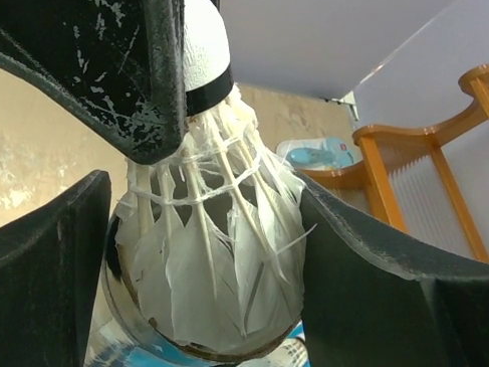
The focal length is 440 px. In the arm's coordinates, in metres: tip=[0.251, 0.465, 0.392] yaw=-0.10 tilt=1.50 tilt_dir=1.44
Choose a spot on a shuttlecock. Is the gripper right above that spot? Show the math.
Shuttlecock: at (212, 231)
Going straight down, the gripper lands at: (52, 344)
Gap right in the image ≈ -0.010 m, after correcting for the viewing angle (in raw pixels, the point is right of the landing spot)
Gap up in the image ≈ -0.033 m, after correcting for the viewing angle (in raw pixels, the point is above the landing spot)
Image right, in the arm's axes = (cos(yaw), sin(yaw)) = (cos(-0.10), sin(-0.10)) = (0.995, -0.100)
Image up, in the arm's axes = (-sin(yaw), cos(yaw)) = (0.100, 0.995)
Move = gap right * image right + gap up * image up = -0.010 * (0.995, -0.100) + (-0.033) * (0.100, 0.995) = (-0.013, -0.032) m
Goal = tip + move = (0.251, 0.465) + (-0.013, -0.032) = (0.238, 0.433) m
Distance to move = sqrt((-0.013)^2 + (-0.032)^2) = 0.035 m
Lined up (within 0.02 m)? 0.035 >= 0.02, so no
